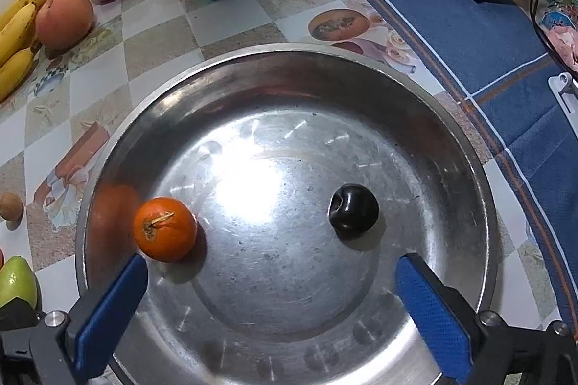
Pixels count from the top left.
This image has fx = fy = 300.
Shifting my gaze from the dark plum to the small orange at column 164, row 229 in this shot, do my eyes move right or left?
(a) left
(b) right

a

If the camera were pointing due north, would the dark plum be west or east of the small orange at column 164, row 229?
(a) west
(b) east

b

Where, left or right, would the steel basin at column 457, row 147 be in a left-right mirrored copy of the picture?
(a) left
(b) right

a

To get the steel basin at column 457, row 147 more centred, should the arm rotate the camera a bit right?
(a) yes
(b) no

a

